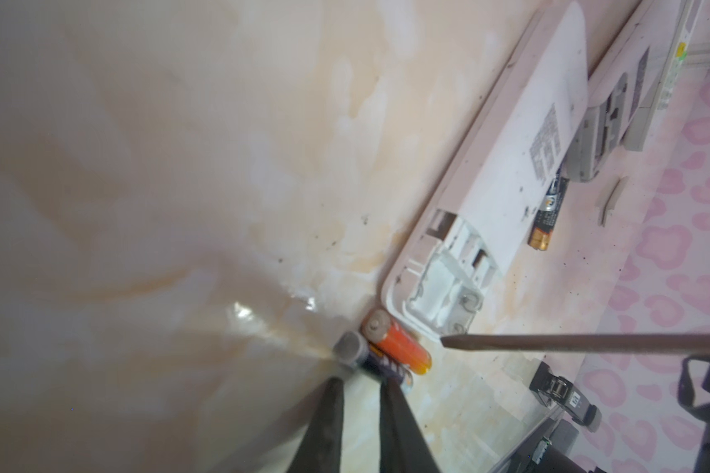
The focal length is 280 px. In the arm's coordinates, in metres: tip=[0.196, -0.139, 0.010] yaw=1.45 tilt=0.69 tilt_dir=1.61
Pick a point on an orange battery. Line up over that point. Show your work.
Orange battery: at (384, 332)
Going straight down, the gripper lands at: (345, 381)
Offset right in the picture ≈ 0.010 m
Offset up in the picture ≈ 0.021 m
Picture right, in the arm's axes = (cos(yaw), sin(yaw)) = (cos(1.45), sin(1.45)) = (0.121, 0.993)
Picture up, in the arm's axes = (-sin(yaw), cos(yaw)) = (-0.993, 0.121)
Move = offset right × picture right + offset up × picture up = 0.010 × (0.121, 0.993) + 0.021 × (-0.993, 0.121) = (-0.020, 0.012) m
New position = tip + move = (0.196, -0.139) + (-0.020, 0.012) = (0.176, -0.127) m
Length of the move = √((-0.020)² + 0.012²) = 0.023 m
Lined up already (within 0.02 m)? 0.023 ≥ 0.02, so no
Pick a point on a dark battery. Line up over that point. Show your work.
Dark battery: at (356, 353)
Going straight down, the gripper lands at: (345, 381)
Offset right in the picture ≈ 0.000 m
Offset up in the picture ≈ 0.016 m
Picture right, in the arm's axes = (cos(yaw), sin(yaw)) = (cos(1.45), sin(1.45)) = (0.121, 0.993)
Picture up, in the arm's axes = (-sin(yaw), cos(yaw)) = (-0.993, 0.121)
Move = offset right × picture right + offset up × picture up = 0.000 × (0.121, 0.993) + 0.016 × (-0.993, 0.121) = (-0.016, 0.002) m
New position = tip + move = (0.196, -0.139) + (-0.016, 0.002) = (0.180, -0.137) m
Length of the move = √((-0.016)² + 0.002²) = 0.016 m
Lined up already (within 0.02 m)? 0.016 < 0.02, so yes
